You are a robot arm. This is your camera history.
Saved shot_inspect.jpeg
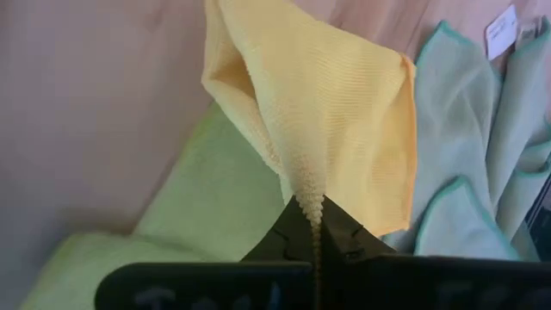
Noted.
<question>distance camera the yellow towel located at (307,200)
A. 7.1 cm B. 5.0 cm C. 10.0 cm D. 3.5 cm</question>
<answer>C</answer>
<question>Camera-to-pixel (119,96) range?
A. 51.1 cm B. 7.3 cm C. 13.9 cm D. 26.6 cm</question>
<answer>C</answer>
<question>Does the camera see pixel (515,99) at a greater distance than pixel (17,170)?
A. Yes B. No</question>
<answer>A</answer>
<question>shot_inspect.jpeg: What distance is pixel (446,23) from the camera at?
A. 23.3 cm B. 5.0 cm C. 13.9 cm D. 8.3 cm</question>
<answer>A</answer>
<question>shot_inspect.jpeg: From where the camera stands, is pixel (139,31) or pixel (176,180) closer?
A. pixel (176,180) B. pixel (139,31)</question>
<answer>B</answer>
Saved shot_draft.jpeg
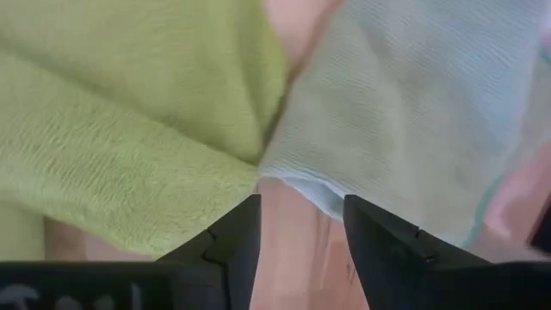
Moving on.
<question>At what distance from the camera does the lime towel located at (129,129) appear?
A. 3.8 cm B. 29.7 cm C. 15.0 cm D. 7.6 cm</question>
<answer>C</answer>
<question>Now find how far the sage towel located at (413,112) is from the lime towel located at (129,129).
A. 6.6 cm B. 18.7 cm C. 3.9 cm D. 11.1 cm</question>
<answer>B</answer>
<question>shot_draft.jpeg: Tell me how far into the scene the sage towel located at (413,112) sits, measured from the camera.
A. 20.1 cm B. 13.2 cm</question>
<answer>A</answer>
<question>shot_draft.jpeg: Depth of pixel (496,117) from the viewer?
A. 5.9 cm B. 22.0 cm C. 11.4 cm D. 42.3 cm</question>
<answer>B</answer>
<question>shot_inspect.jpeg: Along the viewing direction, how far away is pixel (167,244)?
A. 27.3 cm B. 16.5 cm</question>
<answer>B</answer>
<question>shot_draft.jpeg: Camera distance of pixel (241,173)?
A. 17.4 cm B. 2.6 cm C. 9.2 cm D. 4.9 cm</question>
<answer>A</answer>
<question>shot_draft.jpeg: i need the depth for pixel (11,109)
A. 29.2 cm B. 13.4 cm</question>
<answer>B</answer>
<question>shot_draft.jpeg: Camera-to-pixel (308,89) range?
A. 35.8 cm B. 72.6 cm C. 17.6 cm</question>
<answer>C</answer>
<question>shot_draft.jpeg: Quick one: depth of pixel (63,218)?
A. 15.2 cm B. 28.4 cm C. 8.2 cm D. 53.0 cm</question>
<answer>A</answer>
